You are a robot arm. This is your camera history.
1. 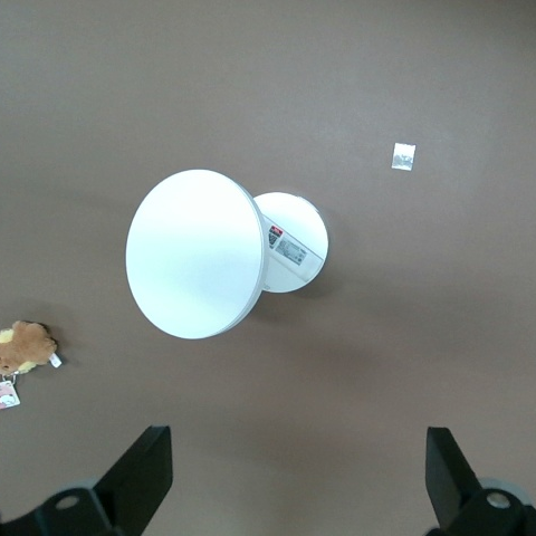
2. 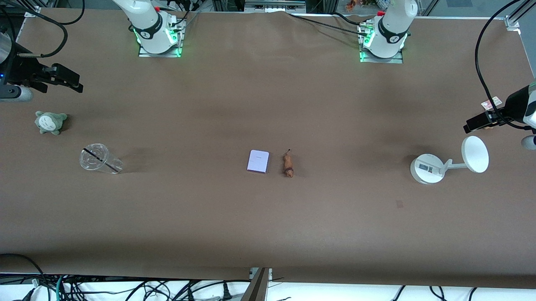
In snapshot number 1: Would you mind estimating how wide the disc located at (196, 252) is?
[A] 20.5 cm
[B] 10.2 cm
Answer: [B]
